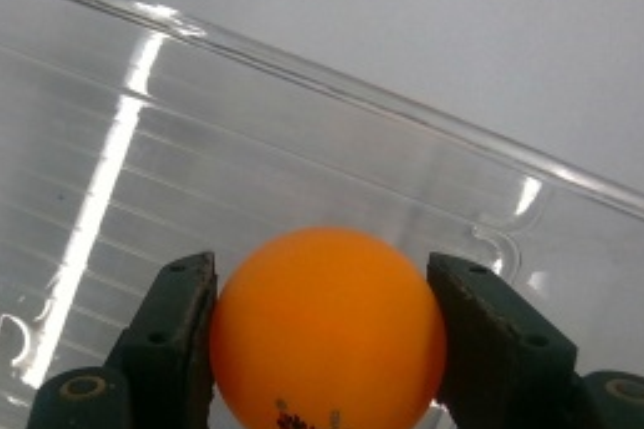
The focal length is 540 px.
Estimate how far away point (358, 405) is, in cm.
7.0
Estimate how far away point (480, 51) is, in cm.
14.1
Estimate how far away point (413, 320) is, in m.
0.075
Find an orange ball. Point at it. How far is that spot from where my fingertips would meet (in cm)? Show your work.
Where the fingertips would meet: at (323, 293), depth ≈ 11.2 cm
Orange ball: at (328, 340), depth ≈ 7.0 cm
Forward = object depth - fingertip depth = 7.0 - 11.2 = -4.2 cm
Right of the fingertips ≈ -0.3 cm
Down from the fingertips ≈ 0.4 cm
Distance = sqrt(forward^2 + right^2 + down^2) = sqrt((-4.2)^2 + (-0.3)^2 + 0.4^2) = 4.2 cm
